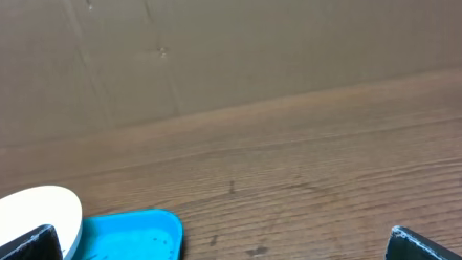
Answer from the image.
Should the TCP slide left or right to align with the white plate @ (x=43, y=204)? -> To grasp the white plate @ (x=43, y=204), the jaws have to slide left.
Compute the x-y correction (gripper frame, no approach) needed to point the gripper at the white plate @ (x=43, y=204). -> To center the white plate @ (x=43, y=204) on the tool axis, the gripper moves 22.3 centimetres left and 20.0 centimetres down.
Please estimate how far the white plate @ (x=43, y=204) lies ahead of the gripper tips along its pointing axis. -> The white plate @ (x=43, y=204) lies ahead of the gripper tips, along the gripper axis, by 26.5 centimetres.
